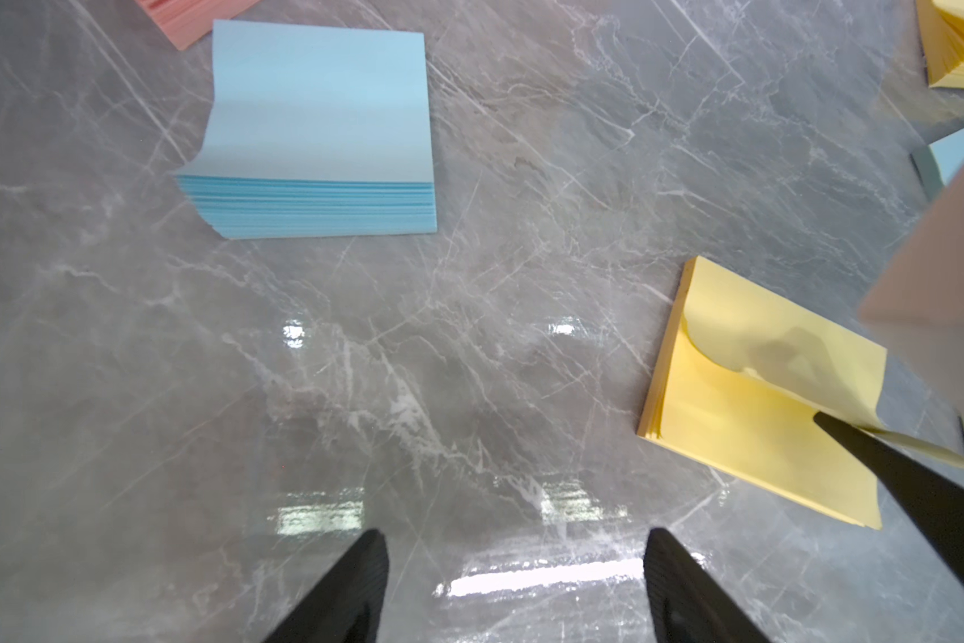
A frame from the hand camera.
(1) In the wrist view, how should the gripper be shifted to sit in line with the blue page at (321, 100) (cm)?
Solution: About 7.5 cm to the left and 9.7 cm up.
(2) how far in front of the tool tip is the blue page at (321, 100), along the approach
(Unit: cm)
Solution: 10.4 cm more.
